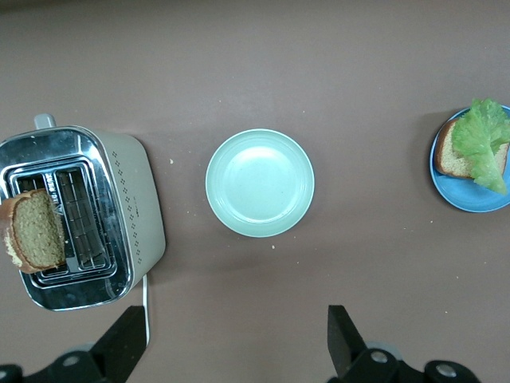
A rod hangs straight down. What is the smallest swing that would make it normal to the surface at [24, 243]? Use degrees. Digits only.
81
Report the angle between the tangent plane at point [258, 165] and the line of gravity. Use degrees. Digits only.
88
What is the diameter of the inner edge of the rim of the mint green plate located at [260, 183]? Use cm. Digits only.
18
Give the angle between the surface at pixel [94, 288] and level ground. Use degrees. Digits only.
4
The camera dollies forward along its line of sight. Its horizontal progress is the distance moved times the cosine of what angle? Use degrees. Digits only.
84
